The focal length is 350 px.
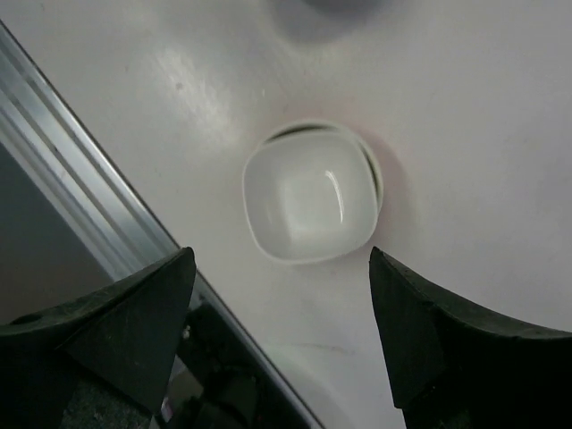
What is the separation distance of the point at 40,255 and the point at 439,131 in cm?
46.0

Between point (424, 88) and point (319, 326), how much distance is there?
0.260m

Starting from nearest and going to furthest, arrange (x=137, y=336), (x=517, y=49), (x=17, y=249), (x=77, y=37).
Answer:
(x=137, y=336) → (x=517, y=49) → (x=77, y=37) → (x=17, y=249)

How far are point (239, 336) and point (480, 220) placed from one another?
280mm

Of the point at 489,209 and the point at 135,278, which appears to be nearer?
the point at 135,278

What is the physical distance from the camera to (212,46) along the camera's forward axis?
0.340 meters

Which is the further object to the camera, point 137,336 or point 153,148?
point 153,148

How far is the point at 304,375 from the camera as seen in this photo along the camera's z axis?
1.295 feet

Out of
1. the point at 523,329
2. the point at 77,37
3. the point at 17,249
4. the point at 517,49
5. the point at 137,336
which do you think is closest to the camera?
the point at 523,329

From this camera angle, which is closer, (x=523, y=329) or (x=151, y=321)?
(x=523, y=329)

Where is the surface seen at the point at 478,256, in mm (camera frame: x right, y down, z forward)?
(181, 43, 342)

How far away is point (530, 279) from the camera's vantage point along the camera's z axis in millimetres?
339

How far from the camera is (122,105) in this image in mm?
364

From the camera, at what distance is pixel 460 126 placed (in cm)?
32.1

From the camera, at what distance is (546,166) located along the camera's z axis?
31.7cm

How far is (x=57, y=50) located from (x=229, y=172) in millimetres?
221

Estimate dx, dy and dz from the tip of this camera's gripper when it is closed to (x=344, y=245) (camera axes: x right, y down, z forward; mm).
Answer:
(57, 14, 202)

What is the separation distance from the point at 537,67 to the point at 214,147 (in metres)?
0.305

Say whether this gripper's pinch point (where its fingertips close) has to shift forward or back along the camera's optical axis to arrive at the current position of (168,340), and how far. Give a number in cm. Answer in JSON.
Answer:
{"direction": "back", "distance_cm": 3.3}

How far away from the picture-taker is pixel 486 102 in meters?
0.314

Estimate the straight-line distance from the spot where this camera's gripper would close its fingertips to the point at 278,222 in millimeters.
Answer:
216

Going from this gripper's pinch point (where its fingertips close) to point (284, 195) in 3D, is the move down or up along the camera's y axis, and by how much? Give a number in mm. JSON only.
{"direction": "up", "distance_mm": 37}

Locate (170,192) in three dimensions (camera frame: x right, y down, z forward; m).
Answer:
(-0.131, -0.022, 0.375)

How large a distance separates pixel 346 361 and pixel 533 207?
0.243m

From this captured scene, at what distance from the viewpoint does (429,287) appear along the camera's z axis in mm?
99

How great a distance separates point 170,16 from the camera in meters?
0.340

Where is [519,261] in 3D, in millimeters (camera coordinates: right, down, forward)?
(219, 47, 337)
